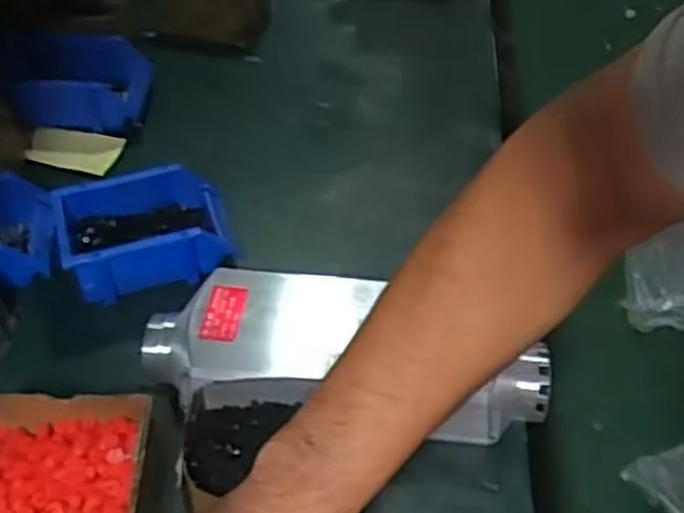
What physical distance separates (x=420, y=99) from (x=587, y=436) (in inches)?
30.53

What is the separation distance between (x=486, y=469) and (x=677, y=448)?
95.3 centimetres

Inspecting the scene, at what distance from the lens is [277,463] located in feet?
1.417

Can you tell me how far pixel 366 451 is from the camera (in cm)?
41.1

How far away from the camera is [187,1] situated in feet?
3.992

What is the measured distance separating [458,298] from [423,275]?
0.022 metres

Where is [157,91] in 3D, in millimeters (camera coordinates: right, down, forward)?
(-257, -231, 1144)

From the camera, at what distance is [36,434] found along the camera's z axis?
2.323ft

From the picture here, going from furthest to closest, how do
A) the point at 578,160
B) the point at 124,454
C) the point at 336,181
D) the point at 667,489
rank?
the point at 667,489, the point at 336,181, the point at 124,454, the point at 578,160

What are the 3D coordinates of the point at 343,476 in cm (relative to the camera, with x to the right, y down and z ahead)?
(0.0, 11.1, 41.4)

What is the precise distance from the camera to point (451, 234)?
39.9 centimetres

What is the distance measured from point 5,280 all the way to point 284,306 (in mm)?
314

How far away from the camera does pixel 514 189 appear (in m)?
0.377

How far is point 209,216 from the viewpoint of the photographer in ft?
3.159

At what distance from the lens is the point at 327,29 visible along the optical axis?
1265 mm

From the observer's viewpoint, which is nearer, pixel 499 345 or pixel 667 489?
pixel 499 345

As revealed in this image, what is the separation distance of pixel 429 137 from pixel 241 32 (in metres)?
0.368

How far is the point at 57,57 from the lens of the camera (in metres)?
1.102

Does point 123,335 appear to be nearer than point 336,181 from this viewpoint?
Yes

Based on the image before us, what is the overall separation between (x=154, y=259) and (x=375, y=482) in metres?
0.512

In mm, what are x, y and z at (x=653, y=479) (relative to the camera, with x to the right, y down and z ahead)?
(569, 408, 1511)

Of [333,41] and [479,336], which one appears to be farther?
[333,41]

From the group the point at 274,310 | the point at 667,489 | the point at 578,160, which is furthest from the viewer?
the point at 667,489
